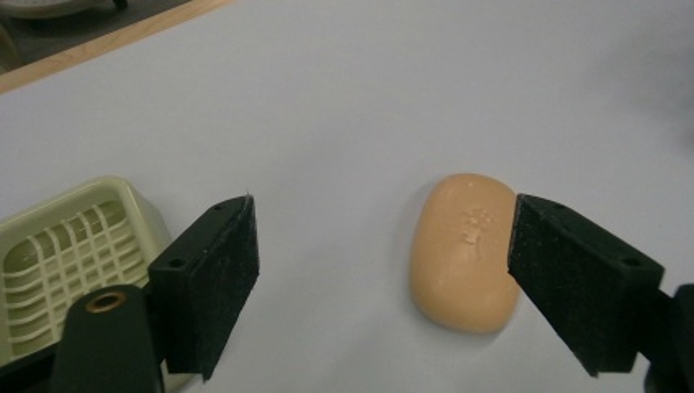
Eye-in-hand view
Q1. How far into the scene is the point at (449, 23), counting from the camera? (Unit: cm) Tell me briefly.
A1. That's 32.7 centimetres.

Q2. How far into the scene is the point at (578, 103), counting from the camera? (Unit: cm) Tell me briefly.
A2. That's 26.4 centimetres.

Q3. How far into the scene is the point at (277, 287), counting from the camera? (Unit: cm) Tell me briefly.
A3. That's 19.8 centimetres.

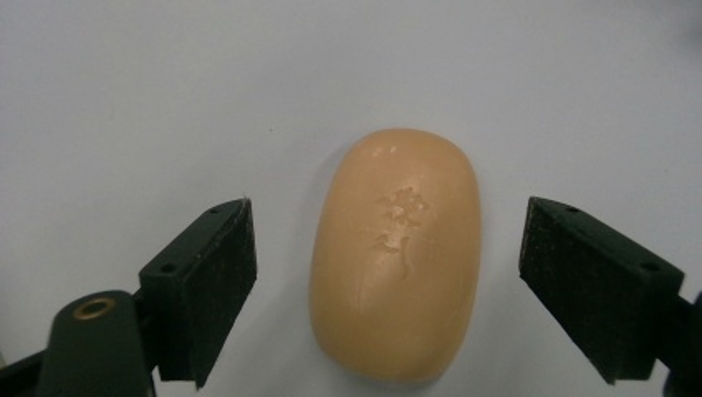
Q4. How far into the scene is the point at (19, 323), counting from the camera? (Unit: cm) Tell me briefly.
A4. That's 13.9 centimetres.

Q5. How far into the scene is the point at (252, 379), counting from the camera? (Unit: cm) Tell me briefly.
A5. That's 12.8 centimetres.

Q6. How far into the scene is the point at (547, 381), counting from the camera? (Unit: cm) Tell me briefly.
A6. That's 12.3 centimetres.

